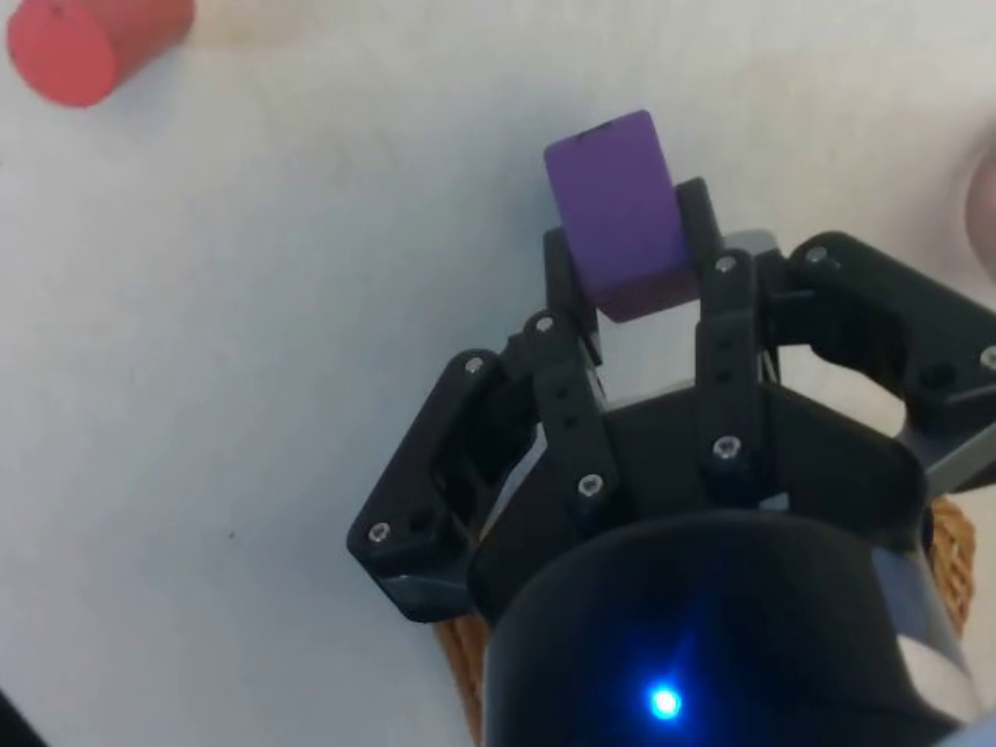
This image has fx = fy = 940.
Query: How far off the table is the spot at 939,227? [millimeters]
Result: roughly 0 millimetres
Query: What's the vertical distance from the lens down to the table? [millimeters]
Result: roughly 299 millimetres
